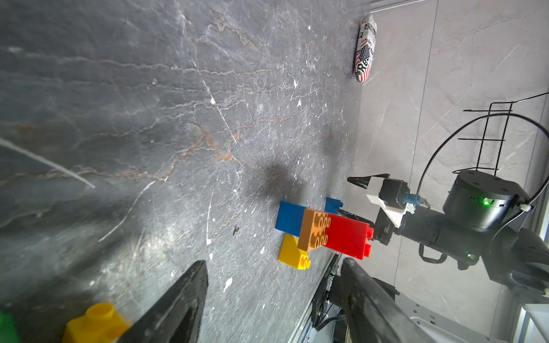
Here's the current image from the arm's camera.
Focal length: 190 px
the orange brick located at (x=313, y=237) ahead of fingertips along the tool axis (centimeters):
5.5
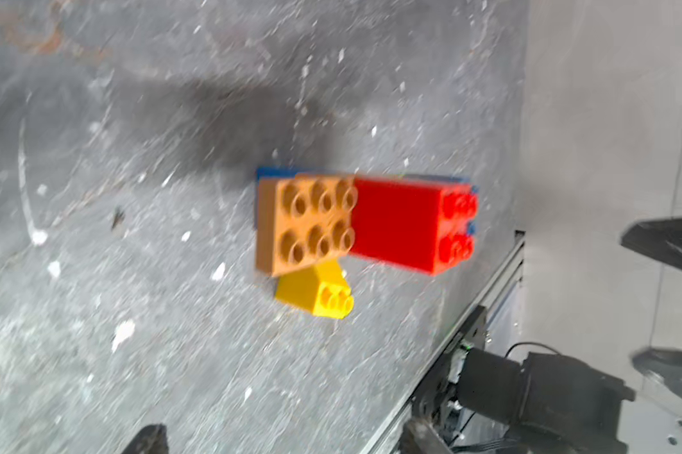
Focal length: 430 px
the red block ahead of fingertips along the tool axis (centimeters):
8.2
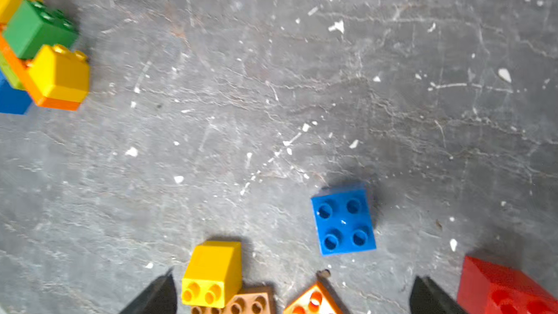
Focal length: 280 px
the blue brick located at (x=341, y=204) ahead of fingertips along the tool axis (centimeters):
6.7
